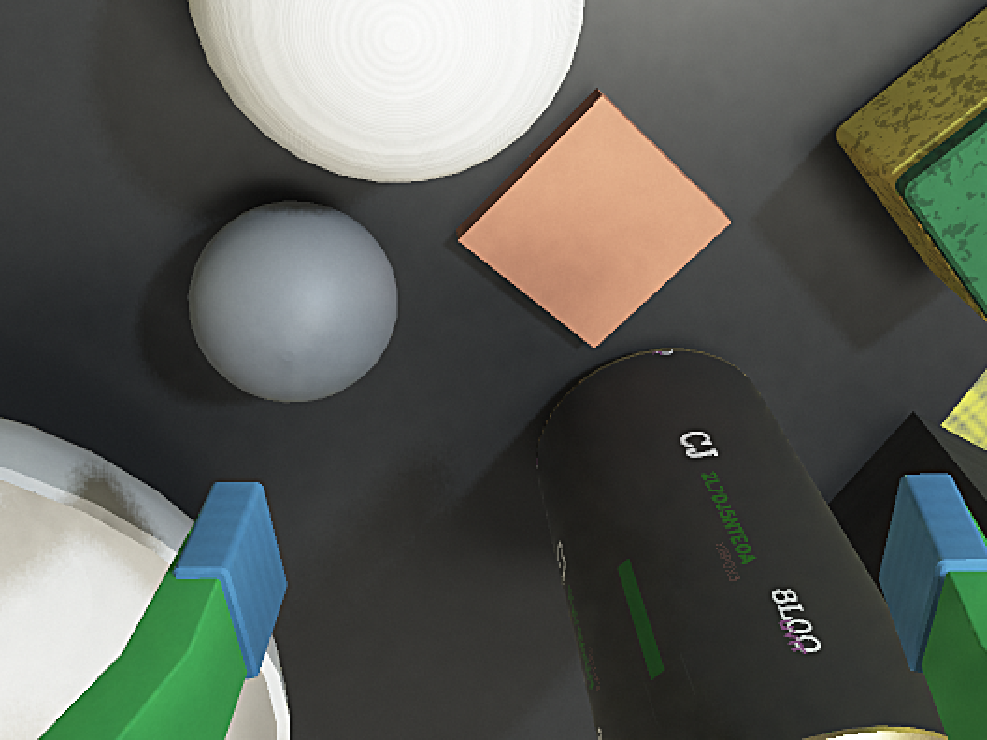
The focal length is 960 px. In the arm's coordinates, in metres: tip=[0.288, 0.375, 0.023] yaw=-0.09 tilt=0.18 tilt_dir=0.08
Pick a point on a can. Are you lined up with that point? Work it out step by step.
Can: at (713, 569)
Going straight down, the gripper lands at: (501, 234)
Error right in the picture ≈ 0.031 m
Error up in the picture ≈ -0.039 m
Picture right, in the arm's axes = (cos(yaw), sin(yaw)) = (cos(-0.09), sin(-0.09)) = (0.996, -0.090)
Picture up, in the arm's axes = (-sin(yaw), cos(yaw)) = (0.090, 0.996)
Move = error right * picture right + error up * picture up = 0.031 * (0.996, -0.090) + (-0.039) * (0.090, 0.996) = (0.027, -0.042) m
Goal = tip + move = (0.288, 0.375) + (0.027, -0.042) = (0.315, 0.333) m
Length of the move = sqrt(0.027^2 + (-0.042)^2) = 0.050 m
Lined up (within 0.02 m)? 0.050 >= 0.02, so no
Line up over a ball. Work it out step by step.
Ball: at (292, 301)
Going straight down, the gripper lands at: (501, 234)
Error right in the picture ≈ -0.044 m
Error up in the picture ≈ 0.007 m (measured parallel to the ground, though from here the point appears below the landing spot)
Picture right, in the arm's axes = (cos(yaw), sin(yaw)) = (cos(-0.09), sin(-0.09)) = (0.996, -0.090)
Picture up, in the arm's axes = (-sin(yaw), cos(yaw)) = (0.090, 0.996)
Move = error right * picture right + error up * picture up = -0.044 * (0.996, -0.090) + 0.007 * (0.090, 0.996) = (-0.043, 0.011) m
Goal = tip + move = (0.288, 0.375) + (-0.043, 0.011) = (0.245, 0.386) m
Length of the move = sqrt((-0.043)^2 + 0.011^2) = 0.044 m
Already lined up (within 0.02 m)? 0.044 >= 0.02, so no
